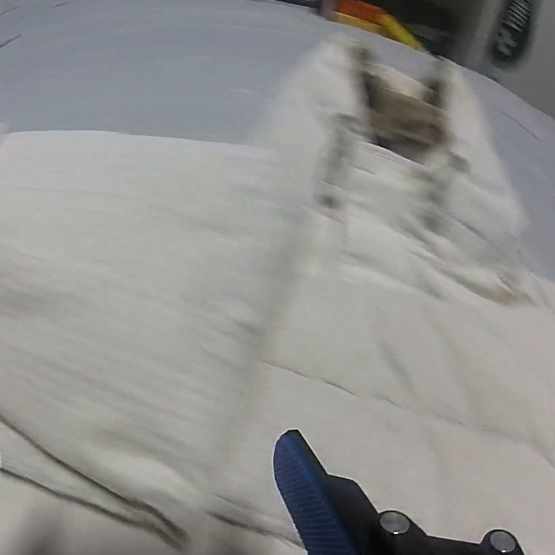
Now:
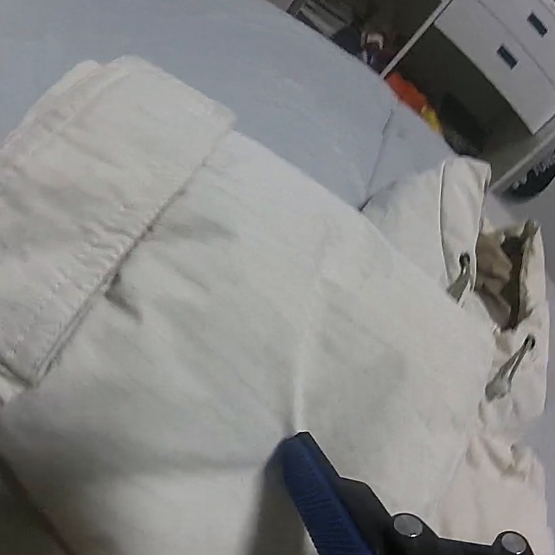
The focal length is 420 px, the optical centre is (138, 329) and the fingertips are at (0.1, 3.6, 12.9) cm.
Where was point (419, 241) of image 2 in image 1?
[292, 129]
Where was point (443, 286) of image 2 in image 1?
[327, 152]
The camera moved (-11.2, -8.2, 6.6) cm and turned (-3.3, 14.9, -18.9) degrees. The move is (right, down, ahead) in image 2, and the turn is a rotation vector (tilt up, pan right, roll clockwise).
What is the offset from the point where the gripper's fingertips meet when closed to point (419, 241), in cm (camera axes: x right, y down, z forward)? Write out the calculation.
Match in image 1: (292, 129)
Lens distortion: too large to triangulate
Depth ≈ 26.0 cm
Right of the camera ≈ 21.2 cm
Down from the camera ≈ -6.7 cm
Offset = (right, down, depth) − fingertips = (21.2, -6.7, 26.0) − (0.1, 3.6, 12.9) = (21.1, -10.3, 13.1) cm
If I closed now, would that point be between the fingertips? no
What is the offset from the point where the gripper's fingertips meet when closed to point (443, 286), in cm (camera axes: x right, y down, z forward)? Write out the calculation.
Match in image 1: (327, 152)
Lens distortion: too large to triangulate
Depth ≈ 24.7 cm
Right of the camera ≈ 22.4 cm
Down from the camera ≈ -3.2 cm
Offset = (right, down, depth) − fingertips = (22.4, -3.2, 24.7) − (0.1, 3.6, 12.9) = (22.3, -6.8, 11.8) cm
If I closed now, would that point be between the fingertips? no
